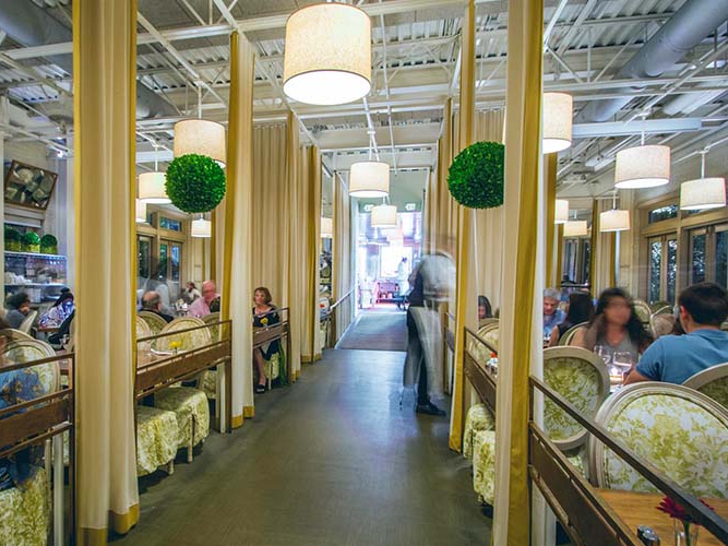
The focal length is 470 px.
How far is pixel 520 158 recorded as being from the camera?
7.94 feet

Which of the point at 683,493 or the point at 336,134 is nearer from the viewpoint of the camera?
the point at 683,493

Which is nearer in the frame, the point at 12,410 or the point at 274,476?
the point at 12,410

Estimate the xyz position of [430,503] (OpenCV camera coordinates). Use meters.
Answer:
(0.41, 1.51, 3.16)

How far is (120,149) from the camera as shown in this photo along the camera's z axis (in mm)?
2481

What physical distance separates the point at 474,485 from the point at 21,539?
258cm

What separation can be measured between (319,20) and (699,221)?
992 cm

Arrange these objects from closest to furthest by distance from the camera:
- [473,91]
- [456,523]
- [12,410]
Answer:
1. [12,410]
2. [456,523]
3. [473,91]

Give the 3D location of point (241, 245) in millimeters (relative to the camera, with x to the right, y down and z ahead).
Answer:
(-1189, -267, 4337)

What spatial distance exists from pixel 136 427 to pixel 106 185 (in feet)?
5.19

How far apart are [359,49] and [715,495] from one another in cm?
254

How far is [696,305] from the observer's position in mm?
2866

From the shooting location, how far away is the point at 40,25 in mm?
4110

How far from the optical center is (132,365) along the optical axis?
254 cm

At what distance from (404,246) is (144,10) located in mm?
12656

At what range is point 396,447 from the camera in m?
4.13

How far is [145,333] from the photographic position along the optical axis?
4110 mm

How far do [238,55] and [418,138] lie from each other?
490cm

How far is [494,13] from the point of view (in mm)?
5542

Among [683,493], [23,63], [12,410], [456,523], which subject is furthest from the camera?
[23,63]

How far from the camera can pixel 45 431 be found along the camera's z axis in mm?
2093

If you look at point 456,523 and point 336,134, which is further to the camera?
point 336,134

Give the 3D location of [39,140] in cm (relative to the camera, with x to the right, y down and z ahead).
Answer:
(-512, -210, 665)
